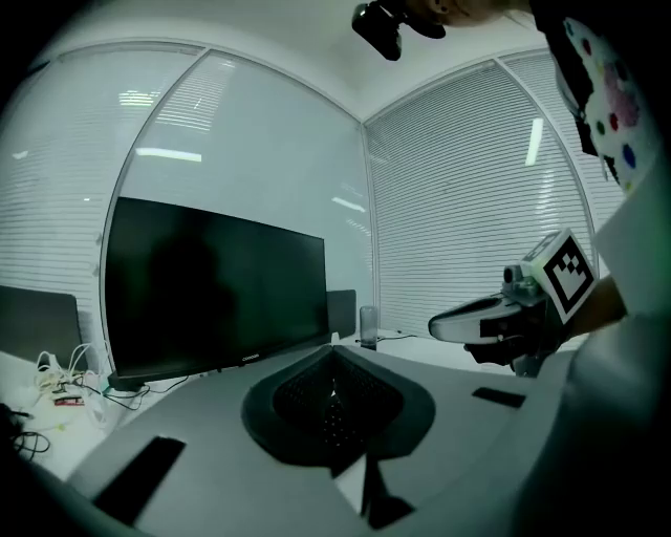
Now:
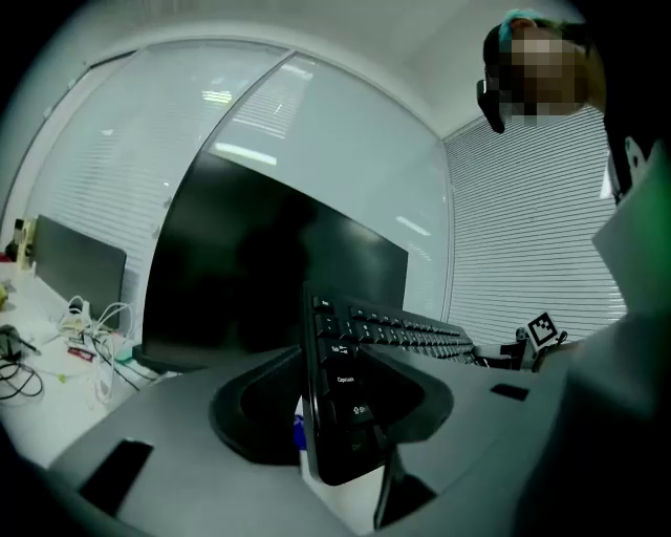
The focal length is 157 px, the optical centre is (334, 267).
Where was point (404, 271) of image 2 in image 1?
[322, 256]
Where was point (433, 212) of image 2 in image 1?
[355, 194]
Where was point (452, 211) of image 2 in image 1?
[375, 190]
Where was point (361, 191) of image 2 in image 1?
[278, 187]
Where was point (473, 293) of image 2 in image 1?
[400, 261]
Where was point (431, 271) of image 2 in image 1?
[359, 248]
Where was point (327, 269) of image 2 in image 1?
[246, 271]
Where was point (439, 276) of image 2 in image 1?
[368, 251]
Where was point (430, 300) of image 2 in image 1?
[363, 274]
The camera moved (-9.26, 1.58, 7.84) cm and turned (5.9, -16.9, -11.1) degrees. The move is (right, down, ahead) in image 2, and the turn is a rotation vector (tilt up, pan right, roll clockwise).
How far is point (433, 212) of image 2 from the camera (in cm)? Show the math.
In image 1: (355, 194)
Lens distortion: too large to triangulate
Depth ≈ 78.1 cm
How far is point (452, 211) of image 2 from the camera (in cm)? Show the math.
In image 1: (375, 190)
Lens distortion: too large to triangulate
Depth ≈ 83.6 cm
